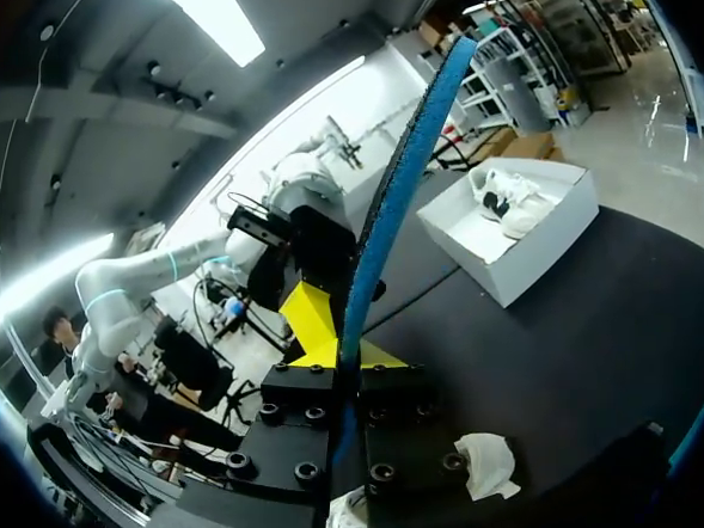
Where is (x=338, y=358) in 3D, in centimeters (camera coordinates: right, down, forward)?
(-0.5, 3.8, 9.6)

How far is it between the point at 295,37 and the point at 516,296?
4.701 metres

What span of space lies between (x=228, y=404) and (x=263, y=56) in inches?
185.79

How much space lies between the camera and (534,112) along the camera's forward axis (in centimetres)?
211.5

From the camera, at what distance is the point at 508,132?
1967 millimetres

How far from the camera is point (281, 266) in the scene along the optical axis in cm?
21.5

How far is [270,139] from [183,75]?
87.81 inches

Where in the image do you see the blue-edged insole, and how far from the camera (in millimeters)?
(410, 166), 60 millimeters

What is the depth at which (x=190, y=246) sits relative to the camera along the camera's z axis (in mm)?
556

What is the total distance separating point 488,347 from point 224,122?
460.1 centimetres

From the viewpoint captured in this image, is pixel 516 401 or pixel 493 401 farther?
pixel 493 401

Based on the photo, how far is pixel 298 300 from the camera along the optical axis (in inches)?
5.29

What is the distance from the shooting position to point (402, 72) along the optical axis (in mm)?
3755

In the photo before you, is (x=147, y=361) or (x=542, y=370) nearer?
(x=542, y=370)

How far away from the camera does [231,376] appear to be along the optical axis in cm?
198.0

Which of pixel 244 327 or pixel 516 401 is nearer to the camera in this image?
pixel 516 401

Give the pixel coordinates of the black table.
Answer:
[611,329]

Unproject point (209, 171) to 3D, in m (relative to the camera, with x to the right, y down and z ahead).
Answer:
(-2.764, -1.764, 4.120)

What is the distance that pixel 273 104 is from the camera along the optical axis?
382.1 cm
